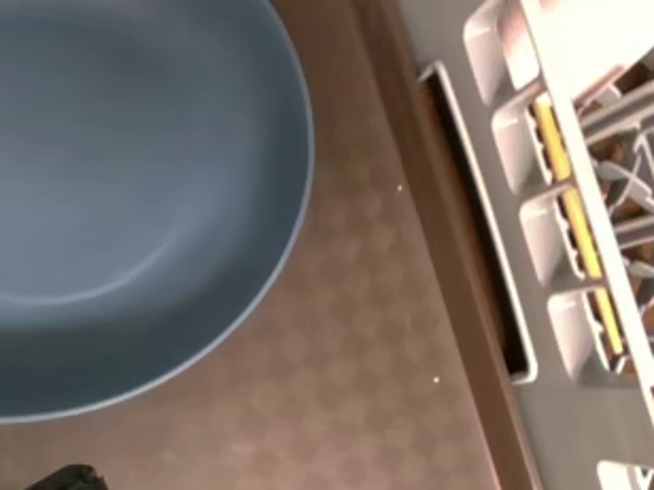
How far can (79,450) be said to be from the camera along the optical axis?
0.281 m

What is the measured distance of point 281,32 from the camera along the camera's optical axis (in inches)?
10.79

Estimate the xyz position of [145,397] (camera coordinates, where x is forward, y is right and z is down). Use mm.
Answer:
(289, -73, 62)

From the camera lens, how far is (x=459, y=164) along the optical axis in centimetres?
31.8

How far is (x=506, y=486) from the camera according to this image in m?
0.315

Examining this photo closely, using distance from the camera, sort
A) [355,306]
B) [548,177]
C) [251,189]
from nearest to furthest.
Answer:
1. [548,177]
2. [251,189]
3. [355,306]

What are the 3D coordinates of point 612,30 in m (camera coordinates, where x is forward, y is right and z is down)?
(0.265, 0.114, -0.086)

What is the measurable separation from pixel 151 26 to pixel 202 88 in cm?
3.5

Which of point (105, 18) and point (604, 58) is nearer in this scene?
point (604, 58)

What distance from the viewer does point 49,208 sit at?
291 mm

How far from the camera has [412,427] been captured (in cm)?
31.1

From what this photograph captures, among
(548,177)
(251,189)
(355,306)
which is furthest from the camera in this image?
(355,306)

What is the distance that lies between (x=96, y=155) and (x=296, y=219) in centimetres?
9.4

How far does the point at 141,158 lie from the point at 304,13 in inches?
4.08

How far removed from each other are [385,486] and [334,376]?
5.4cm

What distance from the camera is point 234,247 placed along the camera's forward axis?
11.27 inches

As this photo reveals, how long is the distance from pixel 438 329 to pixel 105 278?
147 millimetres

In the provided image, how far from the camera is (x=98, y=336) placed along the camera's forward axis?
27.9cm

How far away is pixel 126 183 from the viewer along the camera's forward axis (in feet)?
0.980

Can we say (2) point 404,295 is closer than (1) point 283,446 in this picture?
No

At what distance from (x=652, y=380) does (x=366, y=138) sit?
0.549ft

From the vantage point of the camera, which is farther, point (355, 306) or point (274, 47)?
point (355, 306)

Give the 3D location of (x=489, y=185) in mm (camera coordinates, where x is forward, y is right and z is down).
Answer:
(295, 71, -26)
